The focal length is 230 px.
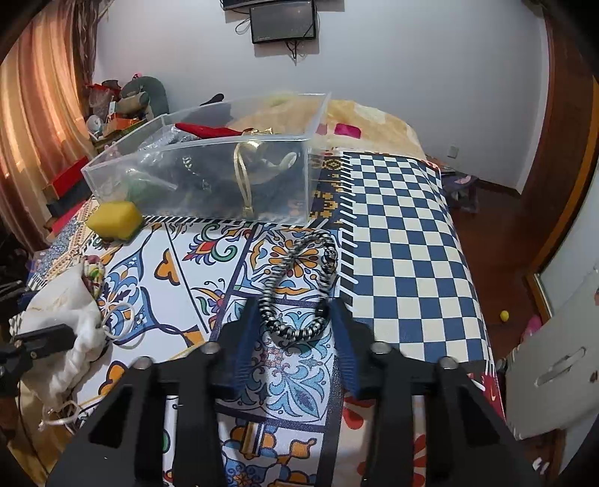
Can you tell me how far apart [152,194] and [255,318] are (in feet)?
0.516

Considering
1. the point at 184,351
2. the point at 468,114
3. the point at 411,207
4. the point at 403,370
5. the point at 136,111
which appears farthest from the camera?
the point at 136,111

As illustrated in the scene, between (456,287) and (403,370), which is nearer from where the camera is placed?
(403,370)

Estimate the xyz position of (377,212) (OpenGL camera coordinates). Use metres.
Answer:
(0.070, 0.030, -0.181)

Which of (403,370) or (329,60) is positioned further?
(329,60)

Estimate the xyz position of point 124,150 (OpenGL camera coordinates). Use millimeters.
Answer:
(-214, 124, -218)

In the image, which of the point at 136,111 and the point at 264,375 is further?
the point at 136,111

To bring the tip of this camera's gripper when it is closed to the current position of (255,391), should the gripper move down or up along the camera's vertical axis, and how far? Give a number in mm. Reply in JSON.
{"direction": "down", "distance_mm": 34}

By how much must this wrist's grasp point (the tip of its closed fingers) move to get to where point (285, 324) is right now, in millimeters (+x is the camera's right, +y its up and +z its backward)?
(-5, -3, 14)

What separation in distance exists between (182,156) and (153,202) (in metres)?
0.075

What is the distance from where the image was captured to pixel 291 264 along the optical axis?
15.2 centimetres

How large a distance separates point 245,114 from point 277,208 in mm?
173

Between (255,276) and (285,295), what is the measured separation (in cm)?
2.4

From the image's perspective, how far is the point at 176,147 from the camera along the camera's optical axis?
136mm

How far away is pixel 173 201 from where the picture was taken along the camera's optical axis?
0.183 m

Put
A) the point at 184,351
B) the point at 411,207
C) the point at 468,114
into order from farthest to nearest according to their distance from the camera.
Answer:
the point at 468,114 → the point at 411,207 → the point at 184,351

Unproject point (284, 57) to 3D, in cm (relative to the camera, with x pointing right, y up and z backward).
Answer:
(-5.3, 120.3, -109.8)

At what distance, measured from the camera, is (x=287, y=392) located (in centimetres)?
9.8

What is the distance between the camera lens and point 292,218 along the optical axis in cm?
17.1

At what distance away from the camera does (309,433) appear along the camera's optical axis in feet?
0.268

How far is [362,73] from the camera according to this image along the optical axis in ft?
3.604

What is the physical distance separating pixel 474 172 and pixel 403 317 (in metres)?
2.001

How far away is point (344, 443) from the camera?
7.6cm

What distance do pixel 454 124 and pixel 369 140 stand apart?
3.963ft

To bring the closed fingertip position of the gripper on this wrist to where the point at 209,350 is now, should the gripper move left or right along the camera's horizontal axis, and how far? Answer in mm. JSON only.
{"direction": "left", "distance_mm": 31}

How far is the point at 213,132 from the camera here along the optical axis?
6.99 inches

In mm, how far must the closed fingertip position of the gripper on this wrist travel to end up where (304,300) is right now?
9
